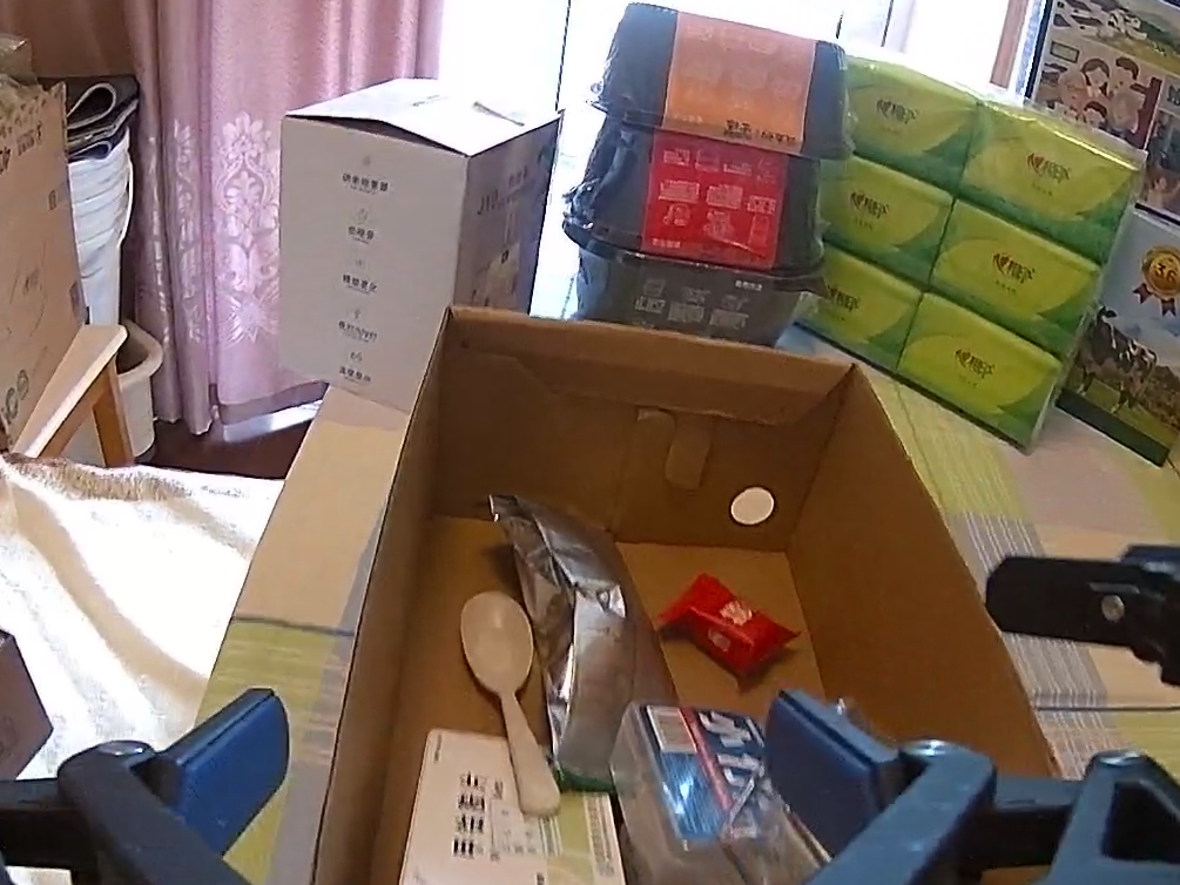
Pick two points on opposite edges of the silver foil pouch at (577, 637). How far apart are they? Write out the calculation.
True size ≈ 4.9 cm
Opposite edges: (537, 647), (648, 621)
Size in the image = √((648 − 537)² + (647 − 621)²) = 114 px
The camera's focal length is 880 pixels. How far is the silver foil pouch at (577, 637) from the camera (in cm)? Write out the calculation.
Distance = focal length × true size ÷ size in the image = 880 × 4.9 ÷ 114 = 37.8 cm
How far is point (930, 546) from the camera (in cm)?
32.9
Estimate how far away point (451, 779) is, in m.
0.309
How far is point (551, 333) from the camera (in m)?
0.421
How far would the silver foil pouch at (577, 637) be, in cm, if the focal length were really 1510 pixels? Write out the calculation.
Distance = focal length × true size ÷ size in the image = 1510 × 4.9 ÷ 114 = 64.9 cm
